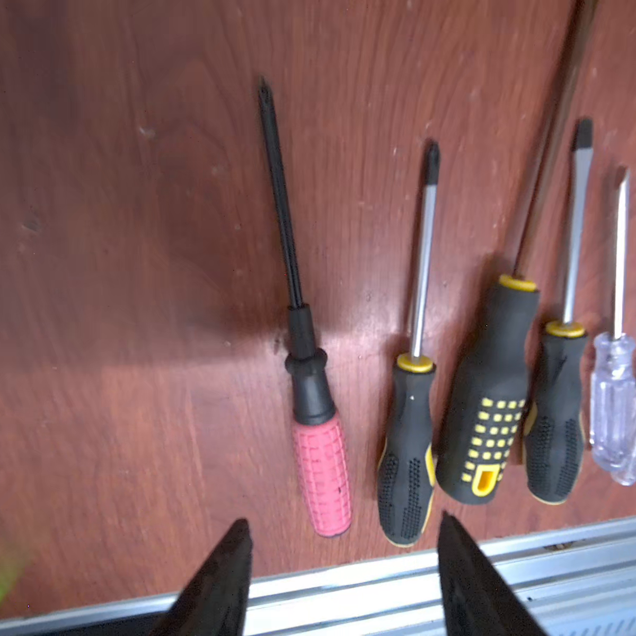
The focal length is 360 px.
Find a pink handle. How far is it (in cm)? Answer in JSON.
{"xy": [318, 440], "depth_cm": 14.0}
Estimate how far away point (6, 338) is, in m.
0.121
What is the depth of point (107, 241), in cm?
11.7
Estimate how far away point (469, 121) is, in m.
0.124
